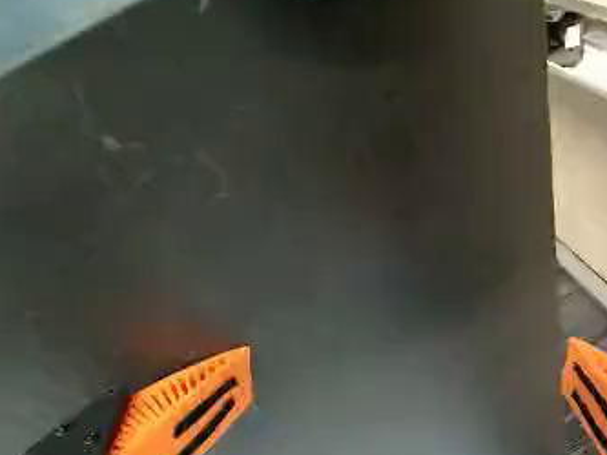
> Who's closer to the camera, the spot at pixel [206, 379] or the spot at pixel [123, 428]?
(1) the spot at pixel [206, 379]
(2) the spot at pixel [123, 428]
2
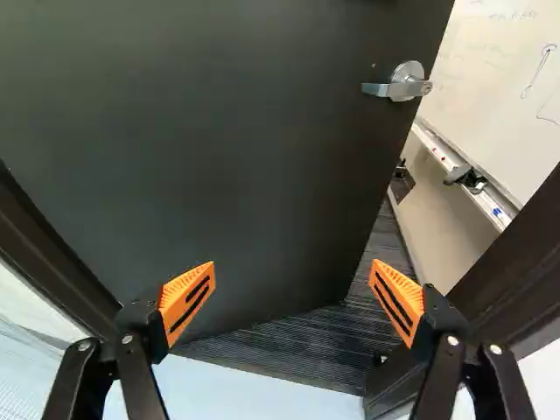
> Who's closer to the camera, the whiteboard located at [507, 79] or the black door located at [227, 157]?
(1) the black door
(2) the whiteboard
1
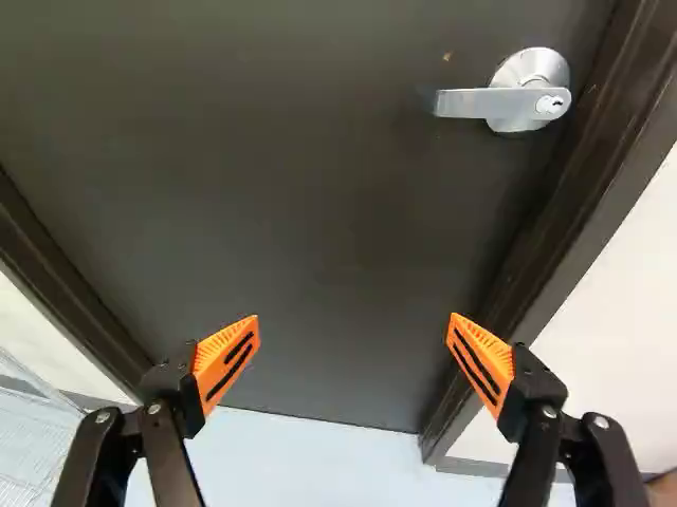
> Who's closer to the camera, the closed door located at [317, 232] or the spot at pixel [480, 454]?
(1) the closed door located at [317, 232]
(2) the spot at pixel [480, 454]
1
